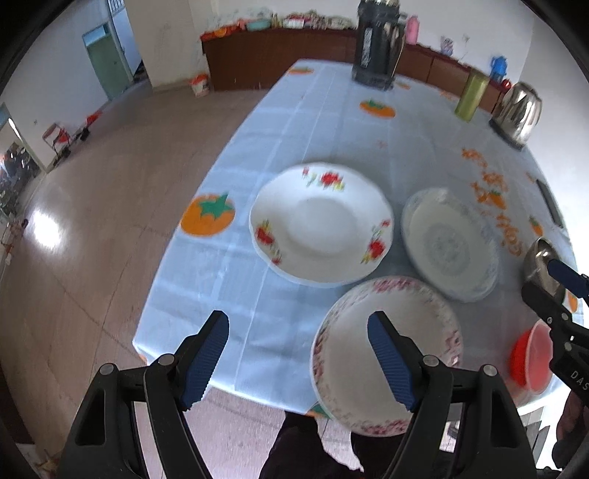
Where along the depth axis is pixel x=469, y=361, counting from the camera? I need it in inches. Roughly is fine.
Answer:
8
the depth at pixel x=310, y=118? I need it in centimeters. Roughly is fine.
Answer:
41
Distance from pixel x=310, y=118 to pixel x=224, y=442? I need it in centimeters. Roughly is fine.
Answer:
132
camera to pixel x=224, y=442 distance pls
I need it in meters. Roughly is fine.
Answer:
0.78
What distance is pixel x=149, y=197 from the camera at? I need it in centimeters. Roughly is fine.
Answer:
143
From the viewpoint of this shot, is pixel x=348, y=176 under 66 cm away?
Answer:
yep
